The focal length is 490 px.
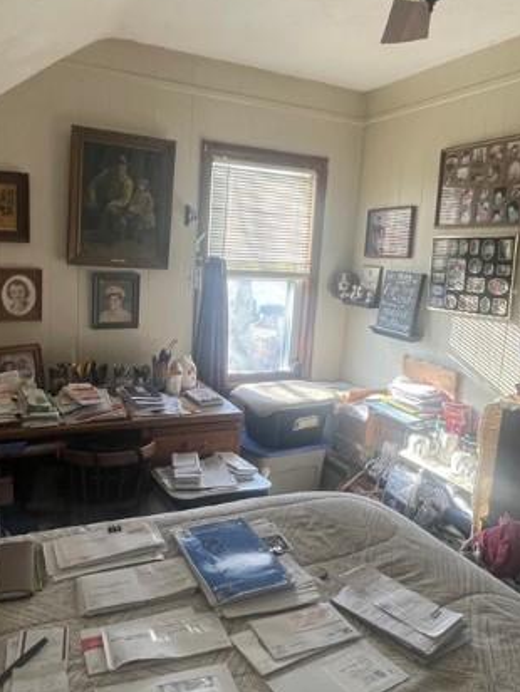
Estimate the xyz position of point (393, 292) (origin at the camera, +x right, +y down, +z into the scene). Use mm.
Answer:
(805, -348, 3151)

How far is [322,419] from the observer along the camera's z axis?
3090 millimetres

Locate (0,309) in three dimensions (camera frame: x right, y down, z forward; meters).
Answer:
(-1.39, -0.20, 2.44)

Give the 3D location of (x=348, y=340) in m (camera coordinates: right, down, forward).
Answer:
(0.60, -0.05, 3.58)

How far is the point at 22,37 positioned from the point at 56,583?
170cm

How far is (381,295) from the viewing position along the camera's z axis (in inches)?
128

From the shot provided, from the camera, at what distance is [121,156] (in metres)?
2.59

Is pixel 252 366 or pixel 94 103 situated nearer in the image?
pixel 94 103

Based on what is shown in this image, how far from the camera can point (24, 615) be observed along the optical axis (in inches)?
42.4

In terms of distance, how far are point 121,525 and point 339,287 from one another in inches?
95.7

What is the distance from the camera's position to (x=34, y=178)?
2421 millimetres

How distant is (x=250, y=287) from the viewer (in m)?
3.26

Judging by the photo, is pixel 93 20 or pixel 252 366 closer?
pixel 93 20

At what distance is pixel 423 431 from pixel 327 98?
218 cm

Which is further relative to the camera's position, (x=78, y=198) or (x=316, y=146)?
(x=316, y=146)

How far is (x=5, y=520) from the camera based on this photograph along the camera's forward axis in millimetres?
2066

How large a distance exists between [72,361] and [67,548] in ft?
5.05

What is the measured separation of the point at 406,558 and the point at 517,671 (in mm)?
374

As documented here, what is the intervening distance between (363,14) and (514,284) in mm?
1473

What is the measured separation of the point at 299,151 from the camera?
3.18 meters

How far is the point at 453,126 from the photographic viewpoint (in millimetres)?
2827

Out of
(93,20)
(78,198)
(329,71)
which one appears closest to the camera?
(93,20)

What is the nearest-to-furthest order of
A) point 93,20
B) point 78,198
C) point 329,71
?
1. point 93,20
2. point 78,198
3. point 329,71
